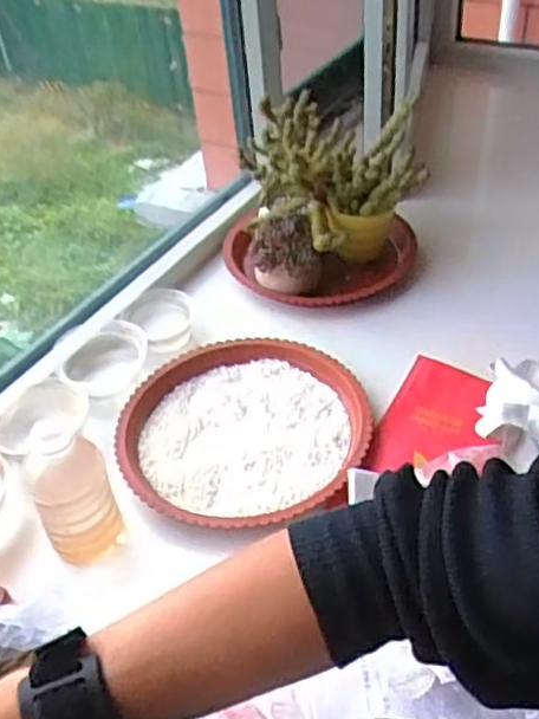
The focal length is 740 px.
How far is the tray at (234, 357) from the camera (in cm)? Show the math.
Edges: (115, 433), (372, 433)
Actual size ≈ 26.0 cm
Size in pixels = 372 - 115 = 257 px
Depth = focal length × actual size / size in pixels = 740 × 26.0 / 257 = 74.9 cm
